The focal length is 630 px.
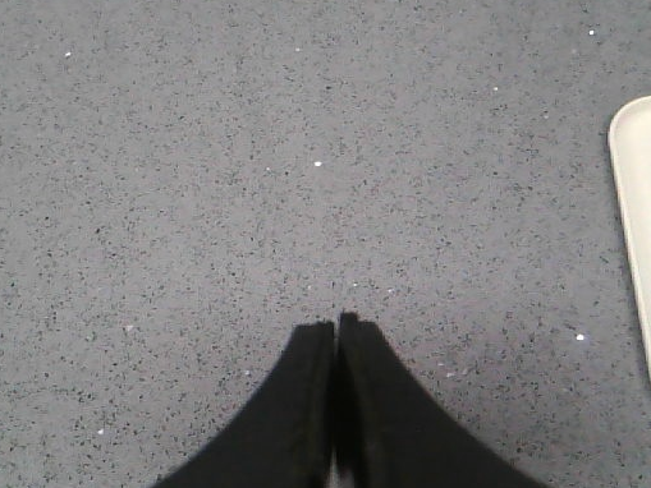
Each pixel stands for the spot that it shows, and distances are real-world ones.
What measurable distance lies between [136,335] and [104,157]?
0.143 metres

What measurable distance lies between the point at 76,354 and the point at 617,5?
460 millimetres

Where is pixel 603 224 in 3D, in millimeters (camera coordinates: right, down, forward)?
(177, -13, 399)

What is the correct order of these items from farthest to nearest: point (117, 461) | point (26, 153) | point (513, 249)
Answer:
1. point (26, 153)
2. point (513, 249)
3. point (117, 461)

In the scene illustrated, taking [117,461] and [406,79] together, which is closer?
[117,461]

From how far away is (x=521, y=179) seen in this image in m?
0.420

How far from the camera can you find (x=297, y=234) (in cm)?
42.2

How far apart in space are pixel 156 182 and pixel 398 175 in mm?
173

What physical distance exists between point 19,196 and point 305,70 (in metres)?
0.229

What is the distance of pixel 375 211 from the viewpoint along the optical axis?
423 millimetres

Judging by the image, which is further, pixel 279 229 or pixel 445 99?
pixel 445 99

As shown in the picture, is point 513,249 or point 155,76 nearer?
point 513,249

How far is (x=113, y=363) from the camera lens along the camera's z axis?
1.309 ft

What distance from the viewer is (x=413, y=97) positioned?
0.458 metres

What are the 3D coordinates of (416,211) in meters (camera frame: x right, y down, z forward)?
(0.061, -0.022, 0.419)

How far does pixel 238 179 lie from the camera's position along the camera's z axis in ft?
1.461

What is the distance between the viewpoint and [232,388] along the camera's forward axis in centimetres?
38.3

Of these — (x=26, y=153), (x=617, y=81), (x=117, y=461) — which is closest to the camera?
(x=117, y=461)

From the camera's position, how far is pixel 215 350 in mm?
394

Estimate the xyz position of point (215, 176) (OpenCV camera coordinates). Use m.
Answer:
(-0.079, -0.048, 0.448)

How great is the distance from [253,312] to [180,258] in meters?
0.065

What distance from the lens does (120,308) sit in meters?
0.414

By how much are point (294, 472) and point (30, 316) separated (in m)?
0.396
